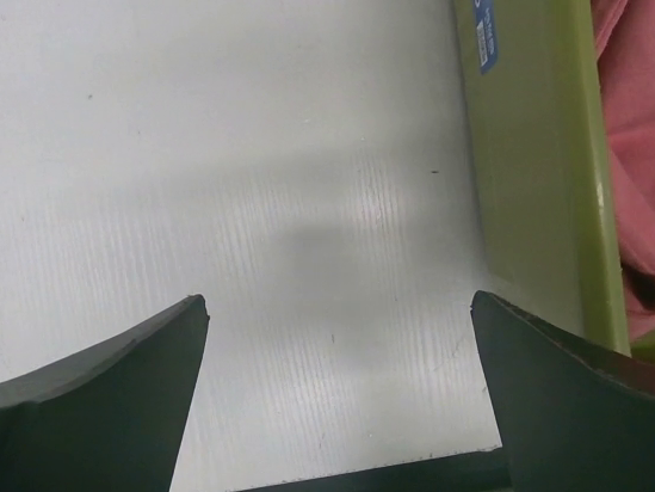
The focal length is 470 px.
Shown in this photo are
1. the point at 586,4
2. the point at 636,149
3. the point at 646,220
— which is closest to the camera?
the point at 586,4

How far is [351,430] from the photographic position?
1.026ft

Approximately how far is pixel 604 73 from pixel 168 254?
0.842ft

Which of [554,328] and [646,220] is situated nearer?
[554,328]

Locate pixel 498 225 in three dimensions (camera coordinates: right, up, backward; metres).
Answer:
(0.089, 0.011, -0.242)

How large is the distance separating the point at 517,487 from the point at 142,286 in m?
0.255

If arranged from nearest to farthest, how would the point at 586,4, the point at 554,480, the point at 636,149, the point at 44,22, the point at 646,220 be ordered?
the point at 554,480, the point at 586,4, the point at 646,220, the point at 636,149, the point at 44,22

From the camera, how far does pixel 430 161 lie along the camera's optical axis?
30.3 cm

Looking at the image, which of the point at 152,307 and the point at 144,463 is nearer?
the point at 144,463

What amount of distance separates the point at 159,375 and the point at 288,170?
20.7cm

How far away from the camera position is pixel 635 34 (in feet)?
0.592

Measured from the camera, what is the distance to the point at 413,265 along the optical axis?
308mm

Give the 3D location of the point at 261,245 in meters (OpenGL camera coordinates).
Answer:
(-0.043, 0.001, -0.305)

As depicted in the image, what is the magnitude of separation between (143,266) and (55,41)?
0.153 metres

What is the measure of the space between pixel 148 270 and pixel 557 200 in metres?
0.247

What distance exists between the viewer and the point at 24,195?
0.295 meters

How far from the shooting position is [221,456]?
0.311 metres

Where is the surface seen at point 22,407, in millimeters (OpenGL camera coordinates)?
(-44, -23, -68)

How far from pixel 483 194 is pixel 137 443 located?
226 mm

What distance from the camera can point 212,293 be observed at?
305 millimetres

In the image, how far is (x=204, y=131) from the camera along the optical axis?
301 millimetres

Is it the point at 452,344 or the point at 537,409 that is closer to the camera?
the point at 537,409

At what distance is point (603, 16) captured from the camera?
0.165 meters
